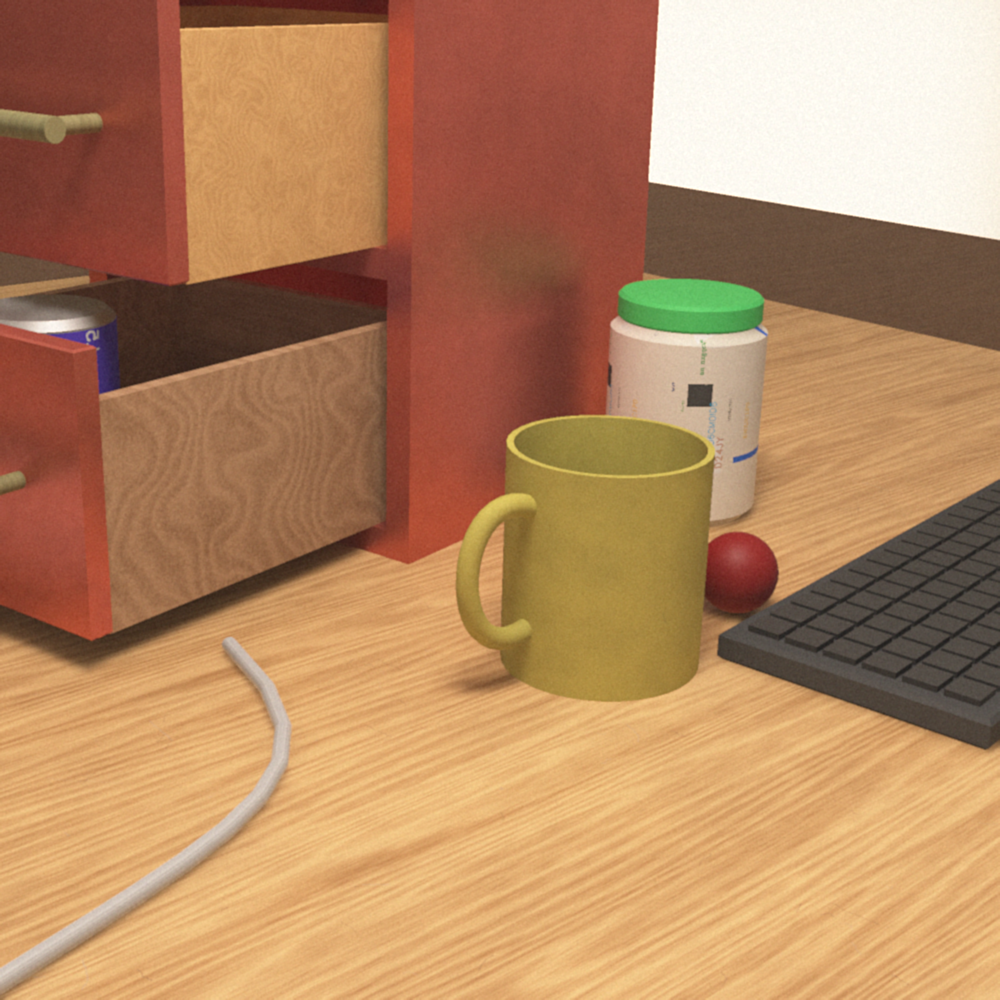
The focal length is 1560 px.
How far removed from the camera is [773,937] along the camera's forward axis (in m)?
0.513

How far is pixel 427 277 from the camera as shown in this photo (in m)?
0.773

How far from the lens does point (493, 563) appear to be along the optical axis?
32.20 inches

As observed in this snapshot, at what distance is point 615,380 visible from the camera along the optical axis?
0.871 metres

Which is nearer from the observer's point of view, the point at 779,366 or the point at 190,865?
the point at 190,865

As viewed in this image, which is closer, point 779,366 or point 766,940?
point 766,940

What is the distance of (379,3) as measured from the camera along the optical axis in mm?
1009

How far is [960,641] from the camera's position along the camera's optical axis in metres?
0.699

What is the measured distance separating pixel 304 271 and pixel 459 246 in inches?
10.40

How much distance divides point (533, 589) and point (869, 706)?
15.2 cm

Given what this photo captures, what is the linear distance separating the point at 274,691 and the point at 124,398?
0.457ft

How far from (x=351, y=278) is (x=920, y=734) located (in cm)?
56.0

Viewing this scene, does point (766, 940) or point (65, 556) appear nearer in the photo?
point (766, 940)

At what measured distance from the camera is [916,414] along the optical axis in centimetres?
111.1

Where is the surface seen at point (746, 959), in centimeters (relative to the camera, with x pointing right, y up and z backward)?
(7.9, -14.7, -50.1)

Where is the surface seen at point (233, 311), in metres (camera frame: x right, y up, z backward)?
(-0.152, 0.108, -0.895)

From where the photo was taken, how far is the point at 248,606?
2.480ft
